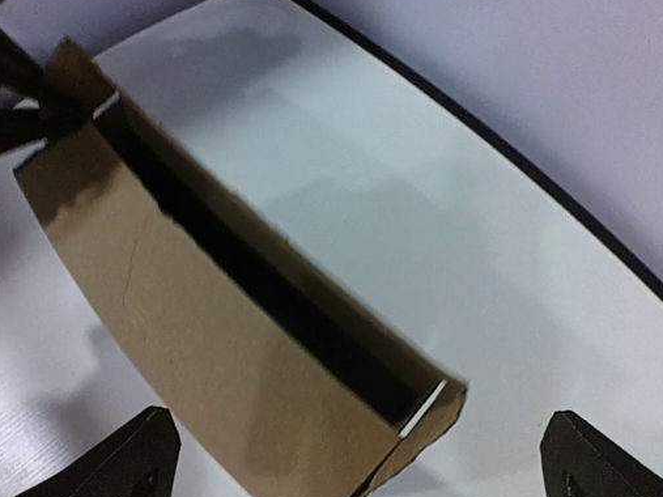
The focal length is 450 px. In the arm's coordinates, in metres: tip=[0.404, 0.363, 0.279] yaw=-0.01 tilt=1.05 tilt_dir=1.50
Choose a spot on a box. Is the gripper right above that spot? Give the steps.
Box: at (296, 387)
Where the gripper would land: (342, 457)
Gap right in the picture ≈ -0.018 m
Gap up in the picture ≈ 0.028 m
Picture right, in the arm's axes = (cos(yaw), sin(yaw)) = (cos(-0.01), sin(-0.01)) = (1.000, -0.010)
Picture up, in the arm's axes = (-sin(yaw), cos(yaw)) = (0.010, 1.000)
Move = gap right × picture right + gap up × picture up = -0.018 × (1.000, -0.010) + 0.028 × (0.010, 1.000) = (-0.018, 0.028) m
New position = tip + move = (0.404, 0.363) + (-0.018, 0.028) = (0.386, 0.391) m
Length of the move = √((-0.018)² + 0.028²) = 0.033 m
Lined up (within 0.02 m)? 0.033 ≥ 0.02, so no
